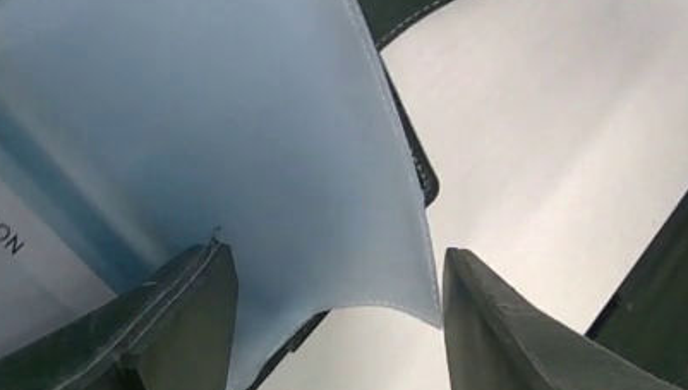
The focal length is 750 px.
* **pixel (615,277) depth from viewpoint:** 27 centimetres
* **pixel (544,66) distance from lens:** 22 centimetres
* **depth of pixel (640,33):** 25 centimetres
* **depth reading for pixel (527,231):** 23 centimetres
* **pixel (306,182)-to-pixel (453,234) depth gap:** 6 centimetres
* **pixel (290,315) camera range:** 17 centimetres
